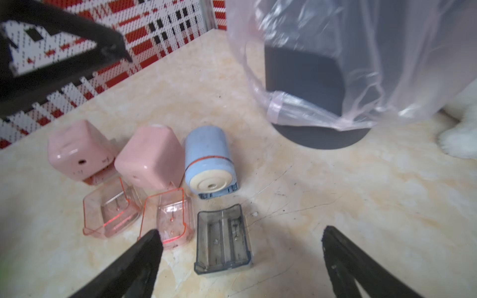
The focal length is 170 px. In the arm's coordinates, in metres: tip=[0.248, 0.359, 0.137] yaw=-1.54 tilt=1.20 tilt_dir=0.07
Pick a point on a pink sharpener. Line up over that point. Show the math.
Pink sharpener: pixel (149, 163)
Spot straight below the gripper: (252, 274)
Offset right in the picture ~ -0.114 m
Offset up in the picture ~ 0.093 m
Picture right, in the arm's axes = (cos(yaw), sin(yaw)) = (cos(-1.54), sin(-1.54)) = (0.031, -1.000)
Picture up, in the arm's axes = (-sin(yaw), cos(yaw)) = (1.000, 0.031)
Move = offset right * picture right + offset up * picture up = -0.114 * (0.031, -1.000) + 0.093 * (1.000, 0.031) = (0.089, 0.117) m
New position = tip + move = (0.248, 0.359) + (0.089, 0.117) = (0.337, 0.476) m
Length of the move = sqrt(0.089**2 + 0.117**2) = 0.147 m
Lined up already (within 0.02 m)? 0.147 >= 0.02, so no
